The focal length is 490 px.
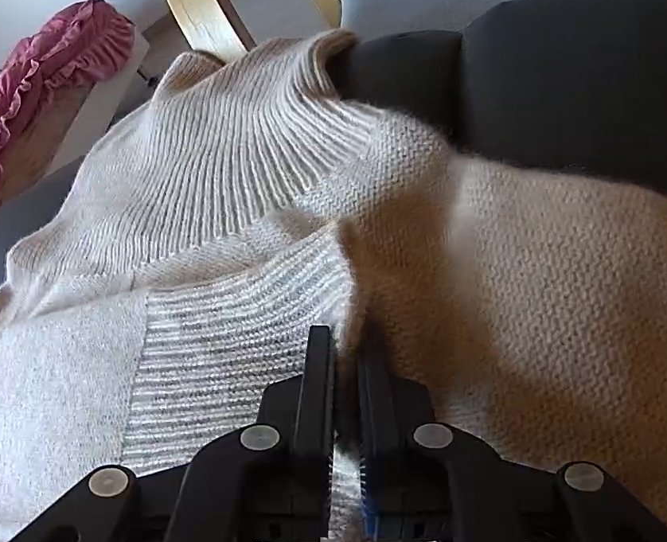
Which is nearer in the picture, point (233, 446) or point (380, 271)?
point (233, 446)

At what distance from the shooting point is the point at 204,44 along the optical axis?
0.279 metres

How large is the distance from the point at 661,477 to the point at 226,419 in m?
0.109

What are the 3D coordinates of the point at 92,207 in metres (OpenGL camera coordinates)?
(-0.135, 0.033, -0.248)

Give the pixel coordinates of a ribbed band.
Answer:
[228,336]

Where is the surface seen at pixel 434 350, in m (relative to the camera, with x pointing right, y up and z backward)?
(0.024, -0.019, -0.115)

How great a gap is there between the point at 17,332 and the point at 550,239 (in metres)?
0.253

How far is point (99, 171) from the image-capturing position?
0.269 meters

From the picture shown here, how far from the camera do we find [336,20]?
613mm

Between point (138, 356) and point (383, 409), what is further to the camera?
point (138, 356)

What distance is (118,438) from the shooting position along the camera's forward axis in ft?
0.475

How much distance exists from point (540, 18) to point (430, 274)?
0.407ft

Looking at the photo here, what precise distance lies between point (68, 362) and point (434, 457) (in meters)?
0.168

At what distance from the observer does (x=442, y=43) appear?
0.652ft

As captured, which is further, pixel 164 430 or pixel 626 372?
pixel 164 430

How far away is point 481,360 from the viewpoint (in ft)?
0.359

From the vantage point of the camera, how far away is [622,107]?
128mm

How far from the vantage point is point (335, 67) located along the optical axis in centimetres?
22.4
